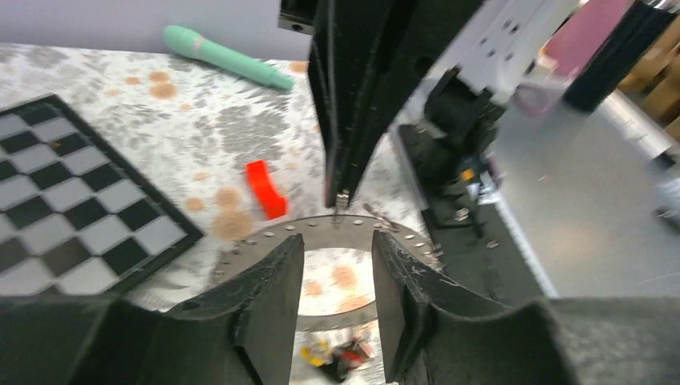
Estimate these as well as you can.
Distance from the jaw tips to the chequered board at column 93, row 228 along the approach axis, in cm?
11

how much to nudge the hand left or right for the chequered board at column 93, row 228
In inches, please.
left: 10

